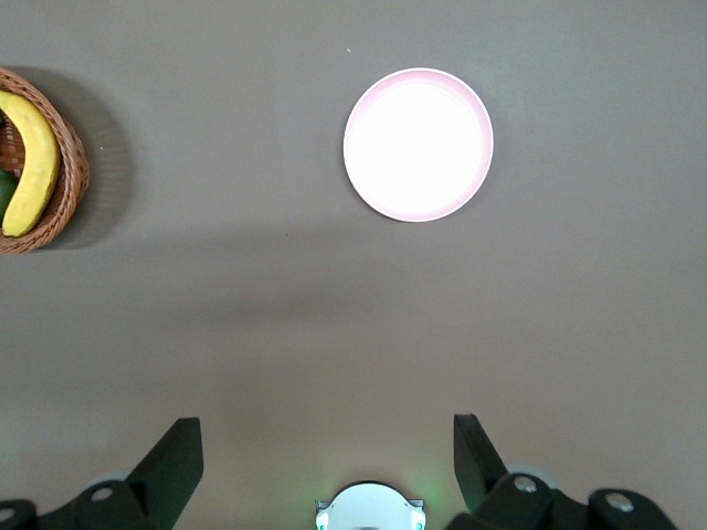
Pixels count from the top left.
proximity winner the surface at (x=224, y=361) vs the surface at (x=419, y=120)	the surface at (x=419, y=120)
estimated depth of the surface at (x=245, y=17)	55.6 cm
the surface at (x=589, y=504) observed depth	10.0 cm
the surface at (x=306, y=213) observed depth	61.3 cm
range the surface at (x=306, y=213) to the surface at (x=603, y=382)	52.1 cm
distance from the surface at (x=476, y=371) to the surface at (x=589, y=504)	58.3 cm
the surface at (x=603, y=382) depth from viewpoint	65.3 cm
